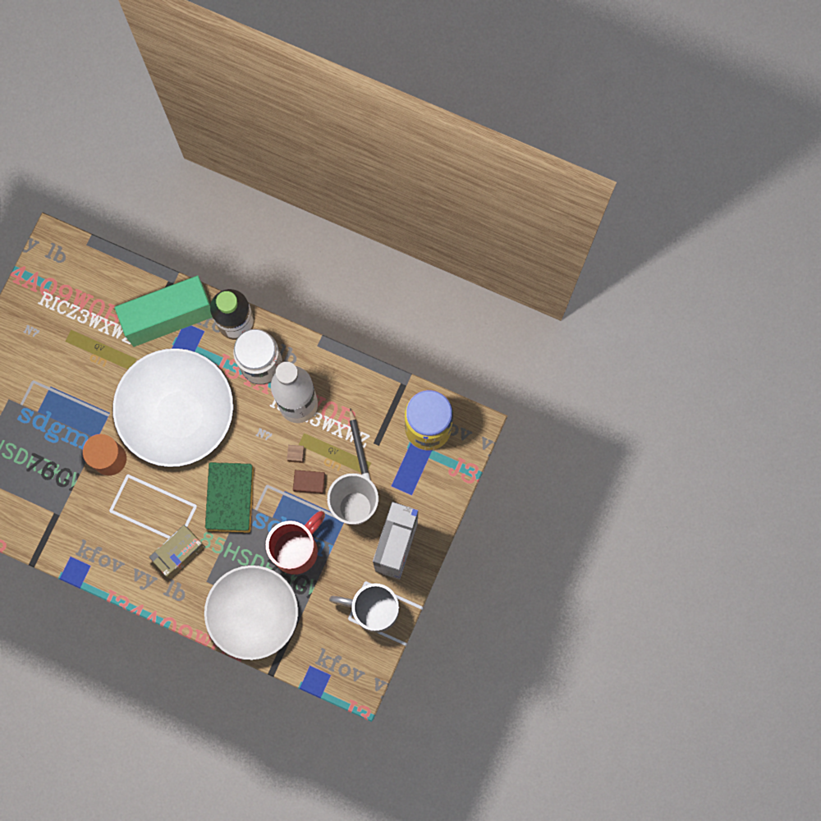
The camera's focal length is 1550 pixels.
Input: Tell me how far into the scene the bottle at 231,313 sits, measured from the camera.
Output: 2.29 metres or so.
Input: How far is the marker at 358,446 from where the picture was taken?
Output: Looks like 2.35 metres.
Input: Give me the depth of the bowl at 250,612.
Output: Around 2.31 metres.
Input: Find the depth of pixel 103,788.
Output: It's roughly 2.86 metres from the lens.
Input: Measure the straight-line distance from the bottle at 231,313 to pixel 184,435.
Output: Roughly 0.21 metres.
